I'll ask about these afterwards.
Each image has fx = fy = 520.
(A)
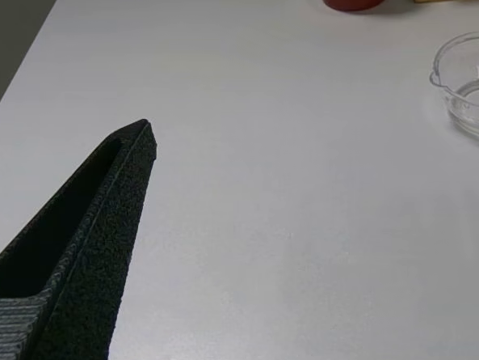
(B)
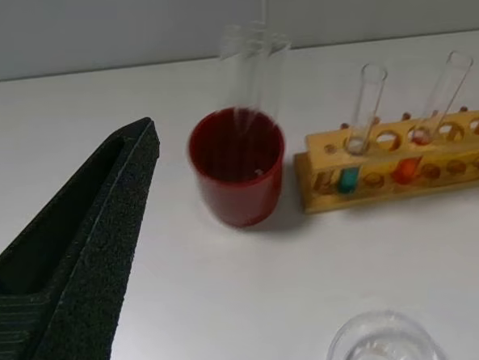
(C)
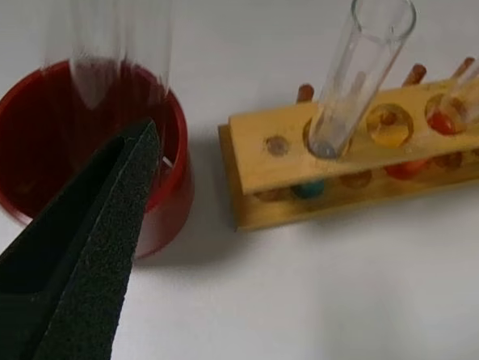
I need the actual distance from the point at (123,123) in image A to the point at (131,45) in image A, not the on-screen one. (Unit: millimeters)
120 mm.
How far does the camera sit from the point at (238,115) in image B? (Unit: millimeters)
474 mm.
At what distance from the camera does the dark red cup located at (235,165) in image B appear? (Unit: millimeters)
512 mm.
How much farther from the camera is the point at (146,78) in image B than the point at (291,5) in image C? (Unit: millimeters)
263 mm.
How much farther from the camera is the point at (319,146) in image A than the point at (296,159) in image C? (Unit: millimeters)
153 mm.
